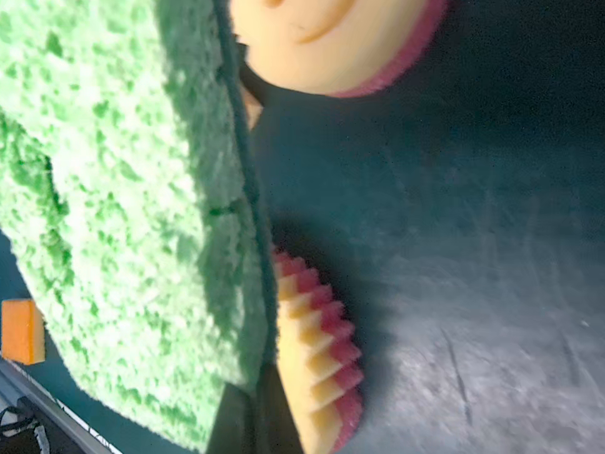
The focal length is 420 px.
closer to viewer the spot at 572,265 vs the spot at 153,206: The spot at 153,206.
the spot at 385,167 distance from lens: 206 mm.
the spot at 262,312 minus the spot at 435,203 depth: -102 mm.
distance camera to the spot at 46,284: 111 mm.
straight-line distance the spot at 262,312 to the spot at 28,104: 64 mm.
